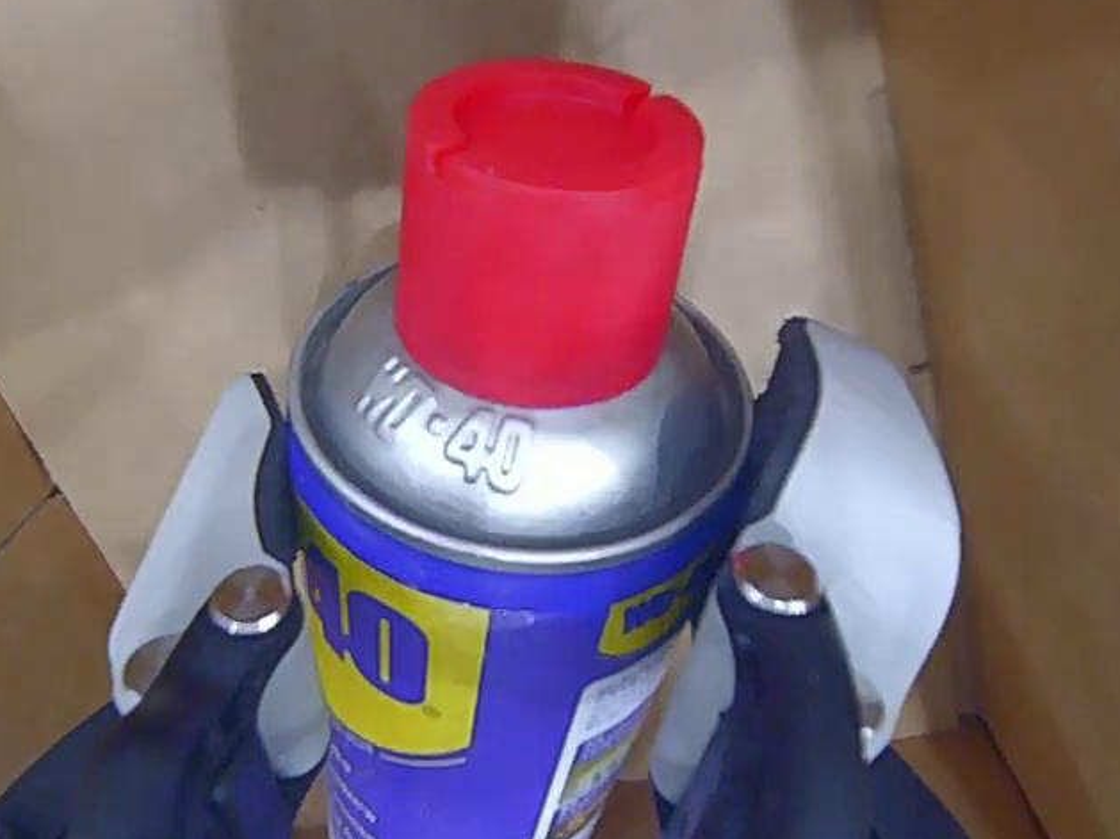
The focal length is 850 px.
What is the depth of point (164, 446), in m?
0.218
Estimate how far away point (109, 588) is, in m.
0.233
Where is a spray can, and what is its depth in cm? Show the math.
Position in the image: (517, 421)
Edge pixels: (301, 520), (739, 480)
Span in pixels = sqrt((739 - 301)**2 + (520 - 480)**2) = 440 px
Real span ~ 5.1 cm
Distance = focal length * real span / span in pixels = 850 * 5.1 / 440 = 9.9 cm
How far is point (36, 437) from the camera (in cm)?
22.0
